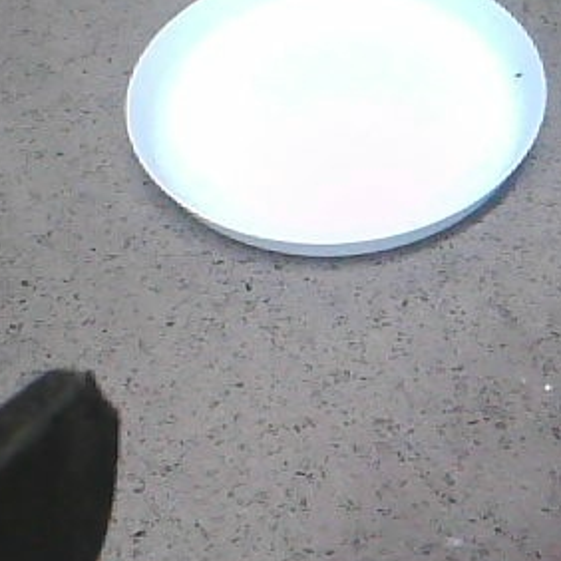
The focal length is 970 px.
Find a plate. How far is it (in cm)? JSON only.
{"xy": [331, 106], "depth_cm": 44.2}
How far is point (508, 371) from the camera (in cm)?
35.3
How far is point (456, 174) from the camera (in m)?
0.409
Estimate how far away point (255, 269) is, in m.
0.389
